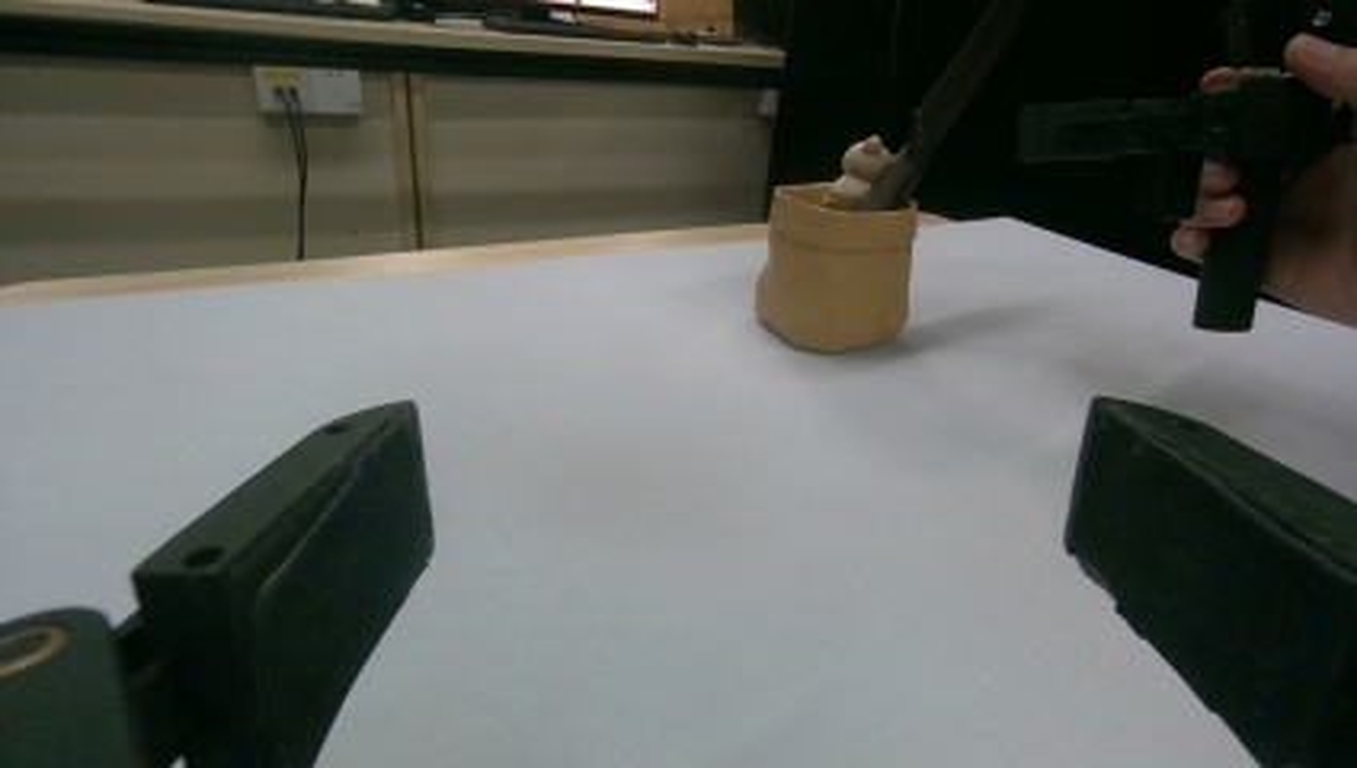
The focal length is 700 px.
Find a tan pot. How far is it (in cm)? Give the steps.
Position in the image: (830, 296)
Edge pixels: (765, 262), (905, 274)
Apparent span = √((905 − 765)² + (274 − 262)²) = 141 px
True span ≈ 7.4 cm
Depth = focal length × true span ÷ apparent span = 700 × 7.4 ÷ 141 = 36.7 cm
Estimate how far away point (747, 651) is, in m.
0.197
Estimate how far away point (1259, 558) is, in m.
0.066
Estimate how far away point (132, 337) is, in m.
0.318
